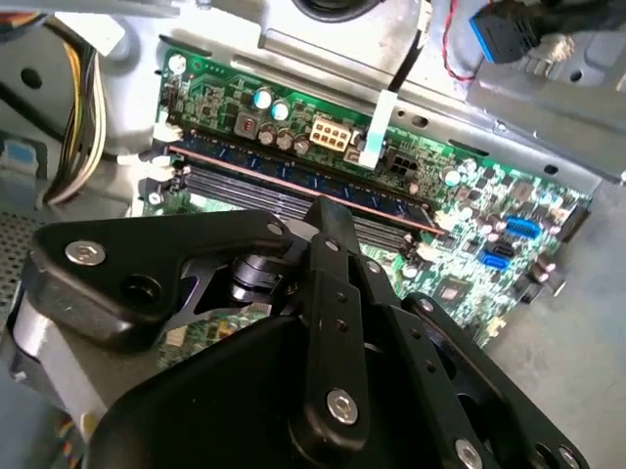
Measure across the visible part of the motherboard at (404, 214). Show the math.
Real size ≈ 24.9 cm
Opposite edges: (157, 117), (562, 277)
Size in the image = √((562 − 157)² + (277 − 117)²) = 435 px
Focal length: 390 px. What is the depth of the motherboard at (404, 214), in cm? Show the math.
Depth = focal length × real size / size in the image = 390 × 24.9 / 435 = 22.3 cm
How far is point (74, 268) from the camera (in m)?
0.065
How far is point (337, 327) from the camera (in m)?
0.081
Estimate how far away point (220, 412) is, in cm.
6.0
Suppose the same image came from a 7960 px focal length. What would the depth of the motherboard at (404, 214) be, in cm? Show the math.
Depth = focal length × real size / size in the image = 7960 × 24.9 / 435 = 455.6 cm
